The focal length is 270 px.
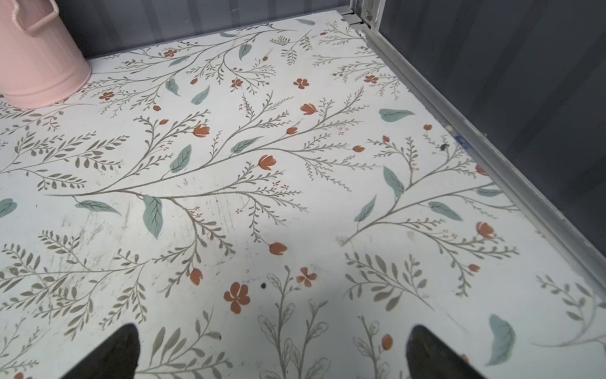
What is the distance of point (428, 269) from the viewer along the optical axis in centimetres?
18.9

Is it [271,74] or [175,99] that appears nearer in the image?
[175,99]

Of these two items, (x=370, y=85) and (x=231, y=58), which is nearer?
(x=370, y=85)

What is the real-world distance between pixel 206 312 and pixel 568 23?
31.7 centimetres

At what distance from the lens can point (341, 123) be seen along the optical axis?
264mm

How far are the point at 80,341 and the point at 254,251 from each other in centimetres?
11.5

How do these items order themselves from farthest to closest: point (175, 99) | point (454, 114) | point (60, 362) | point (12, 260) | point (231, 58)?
1. point (231, 58)
2. point (454, 114)
3. point (175, 99)
4. point (12, 260)
5. point (60, 362)

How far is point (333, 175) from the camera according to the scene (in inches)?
8.99

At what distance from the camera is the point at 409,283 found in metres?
0.183

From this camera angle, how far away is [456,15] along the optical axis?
0.945ft

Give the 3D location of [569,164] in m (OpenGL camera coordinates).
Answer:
(0.202, 0.018, -0.230)

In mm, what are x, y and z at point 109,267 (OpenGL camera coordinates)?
(-135, -50, -176)

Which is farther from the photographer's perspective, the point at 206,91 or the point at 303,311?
the point at 206,91

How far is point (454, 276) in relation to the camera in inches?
7.39

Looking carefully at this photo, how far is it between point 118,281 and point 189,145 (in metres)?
0.119

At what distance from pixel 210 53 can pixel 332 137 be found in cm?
20.2

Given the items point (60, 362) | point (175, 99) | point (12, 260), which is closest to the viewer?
point (60, 362)

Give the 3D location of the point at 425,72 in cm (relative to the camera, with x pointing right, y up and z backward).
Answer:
(14.1, 12.9, -33.2)

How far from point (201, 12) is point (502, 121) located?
0.364 meters

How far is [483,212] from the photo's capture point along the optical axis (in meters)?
0.218

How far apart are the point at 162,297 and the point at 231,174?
9.9 cm

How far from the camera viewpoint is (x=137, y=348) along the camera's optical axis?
92mm

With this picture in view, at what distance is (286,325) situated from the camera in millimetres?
165
